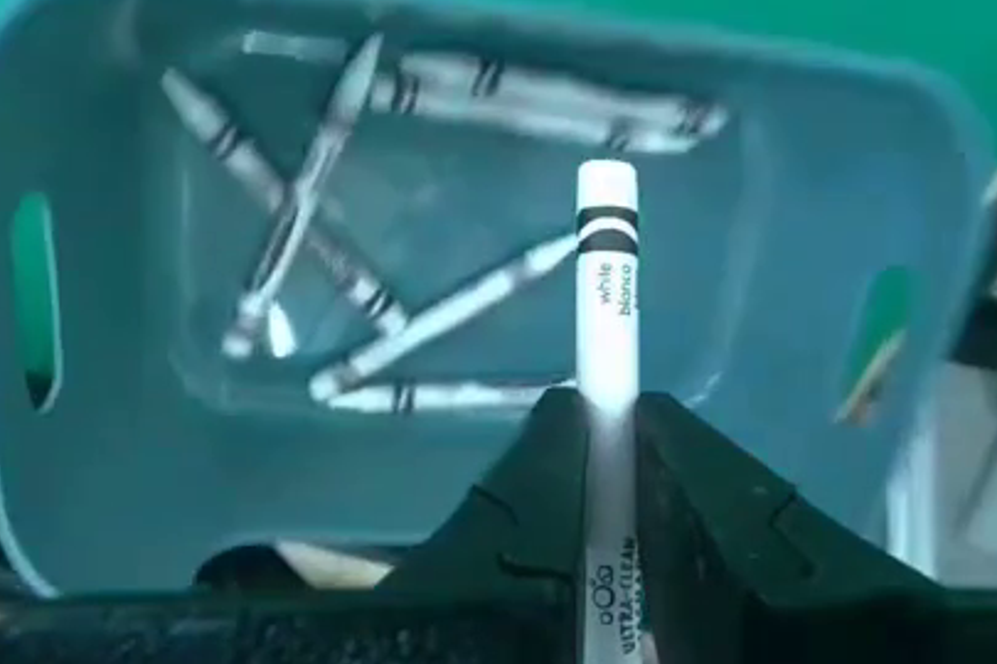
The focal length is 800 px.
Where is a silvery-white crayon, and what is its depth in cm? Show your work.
Position in the image: (348, 99)
Edges: (231, 357), (378, 34)
Size in the image = √((378 - 231)² + (357 - 34)²) = 355 px
Real size ≈ 10.1 cm
Distance = focal length × real size / size in the image = 800 × 10.1 / 355 = 22.8 cm
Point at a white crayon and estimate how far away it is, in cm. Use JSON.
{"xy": [606, 183], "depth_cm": 10.3}
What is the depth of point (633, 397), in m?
0.101
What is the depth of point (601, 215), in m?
0.102
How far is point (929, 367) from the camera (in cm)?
19.1
